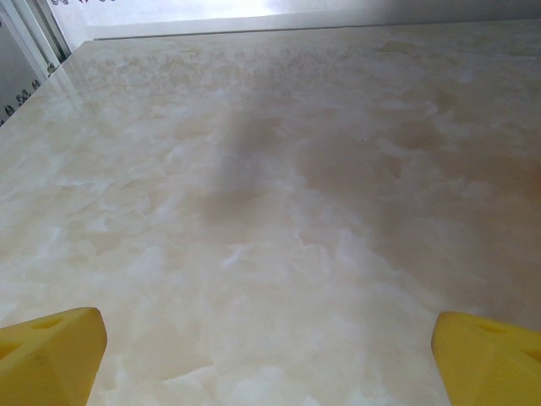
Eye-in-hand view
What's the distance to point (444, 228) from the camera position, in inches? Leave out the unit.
7.3
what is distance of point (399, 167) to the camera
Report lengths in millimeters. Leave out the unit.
221
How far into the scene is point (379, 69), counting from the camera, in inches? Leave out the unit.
12.1
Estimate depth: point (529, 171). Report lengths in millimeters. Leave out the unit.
210
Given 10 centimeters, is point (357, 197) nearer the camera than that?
nope
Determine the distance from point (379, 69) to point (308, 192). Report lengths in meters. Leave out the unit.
0.171
